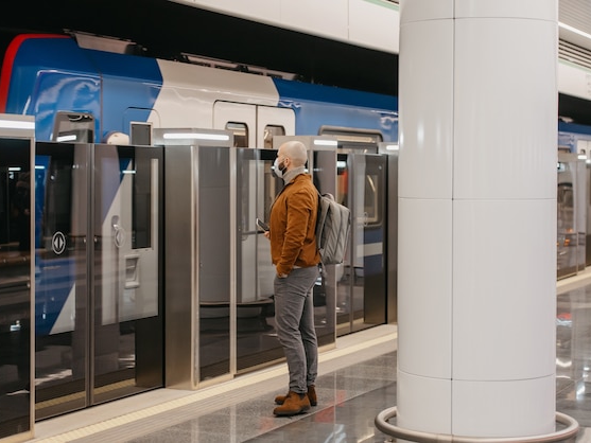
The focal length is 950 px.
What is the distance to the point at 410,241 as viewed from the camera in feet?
17.0

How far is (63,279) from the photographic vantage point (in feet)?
20.9

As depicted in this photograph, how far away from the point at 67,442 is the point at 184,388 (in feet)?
5.01

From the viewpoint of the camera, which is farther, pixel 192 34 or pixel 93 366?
pixel 192 34

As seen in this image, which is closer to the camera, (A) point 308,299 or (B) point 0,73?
(A) point 308,299

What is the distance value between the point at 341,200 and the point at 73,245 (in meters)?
3.80

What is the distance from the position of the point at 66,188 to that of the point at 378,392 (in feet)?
8.59

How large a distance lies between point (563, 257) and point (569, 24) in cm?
372

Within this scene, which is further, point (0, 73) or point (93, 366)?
point (0, 73)

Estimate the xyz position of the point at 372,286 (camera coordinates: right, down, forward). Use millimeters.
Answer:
(846, 713, 10411)

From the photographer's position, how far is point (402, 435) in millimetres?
5196

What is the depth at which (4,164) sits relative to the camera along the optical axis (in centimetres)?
549

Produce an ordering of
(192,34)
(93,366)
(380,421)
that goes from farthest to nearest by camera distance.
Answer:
(192,34), (93,366), (380,421)

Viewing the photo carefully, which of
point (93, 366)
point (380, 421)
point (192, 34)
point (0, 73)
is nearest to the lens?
point (380, 421)

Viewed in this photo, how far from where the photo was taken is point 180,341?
23.3 ft

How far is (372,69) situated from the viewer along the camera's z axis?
17396mm

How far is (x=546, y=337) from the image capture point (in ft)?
17.0

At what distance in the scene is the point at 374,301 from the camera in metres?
10.5

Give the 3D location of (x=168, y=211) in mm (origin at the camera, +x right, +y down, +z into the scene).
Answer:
(-957, -76, 7140)

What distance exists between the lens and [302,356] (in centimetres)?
622

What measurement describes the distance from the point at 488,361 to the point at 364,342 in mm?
4220

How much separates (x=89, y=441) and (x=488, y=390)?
236 centimetres

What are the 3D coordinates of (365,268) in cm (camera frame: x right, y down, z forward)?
(75, 51, 1026)
